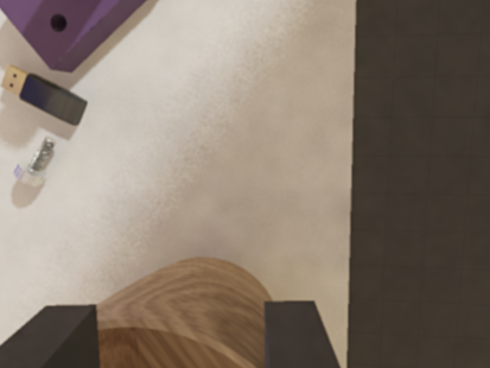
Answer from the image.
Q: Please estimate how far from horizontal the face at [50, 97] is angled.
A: 0 deg
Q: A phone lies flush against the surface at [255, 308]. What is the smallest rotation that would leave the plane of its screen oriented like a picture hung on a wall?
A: 10 deg
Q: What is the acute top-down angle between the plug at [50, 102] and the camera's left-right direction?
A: 26 deg
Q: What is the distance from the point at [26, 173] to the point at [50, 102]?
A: 0.04 m
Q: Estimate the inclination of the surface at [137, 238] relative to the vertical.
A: 90 deg
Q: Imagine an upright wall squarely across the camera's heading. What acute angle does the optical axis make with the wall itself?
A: 13 deg
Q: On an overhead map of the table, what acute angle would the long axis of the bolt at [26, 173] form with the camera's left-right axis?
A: 53 deg
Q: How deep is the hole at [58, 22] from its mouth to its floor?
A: 0.01 m
